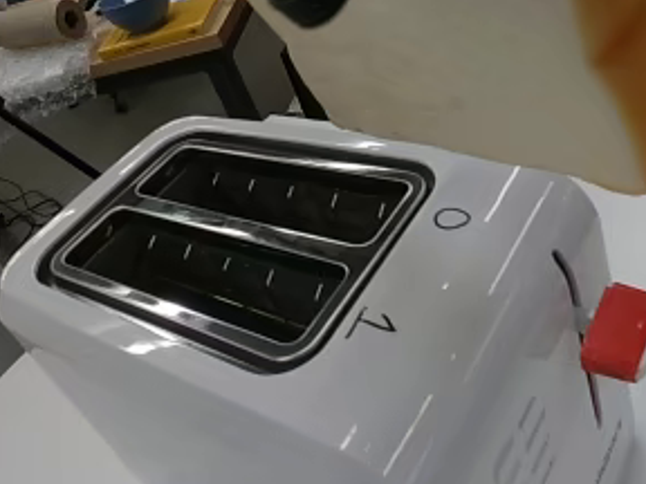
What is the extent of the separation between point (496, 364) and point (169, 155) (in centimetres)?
20.5

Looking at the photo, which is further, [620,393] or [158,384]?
[620,393]

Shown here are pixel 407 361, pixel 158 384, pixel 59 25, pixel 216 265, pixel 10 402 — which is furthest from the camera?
pixel 59 25

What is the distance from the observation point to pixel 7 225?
2120mm

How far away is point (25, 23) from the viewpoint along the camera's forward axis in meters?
1.424

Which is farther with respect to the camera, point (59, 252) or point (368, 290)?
point (59, 252)

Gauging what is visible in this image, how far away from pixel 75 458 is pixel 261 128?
0.281 meters

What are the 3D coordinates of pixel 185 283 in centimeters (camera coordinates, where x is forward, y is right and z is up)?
(30.3, -6.1, -1.8)

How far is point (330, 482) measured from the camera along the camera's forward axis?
20.3 cm

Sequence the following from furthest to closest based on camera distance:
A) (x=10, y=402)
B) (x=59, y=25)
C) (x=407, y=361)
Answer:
(x=59, y=25) → (x=10, y=402) → (x=407, y=361)

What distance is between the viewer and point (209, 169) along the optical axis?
345 mm

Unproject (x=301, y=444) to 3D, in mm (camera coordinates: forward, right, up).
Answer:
(203, -6, -60)

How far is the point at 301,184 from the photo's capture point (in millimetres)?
306

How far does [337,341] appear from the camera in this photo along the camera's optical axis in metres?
0.219

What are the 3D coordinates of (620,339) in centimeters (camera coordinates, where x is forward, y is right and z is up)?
(23.0, 10.0, -3.3)

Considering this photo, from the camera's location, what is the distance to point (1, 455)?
50.1 centimetres

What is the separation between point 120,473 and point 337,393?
29.7 cm

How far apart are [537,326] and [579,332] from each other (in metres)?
0.034

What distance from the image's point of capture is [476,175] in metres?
0.256

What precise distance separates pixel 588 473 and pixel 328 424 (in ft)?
0.455

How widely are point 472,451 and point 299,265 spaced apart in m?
0.097

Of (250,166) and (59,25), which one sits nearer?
(250,166)

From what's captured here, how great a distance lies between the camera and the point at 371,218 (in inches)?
11.03
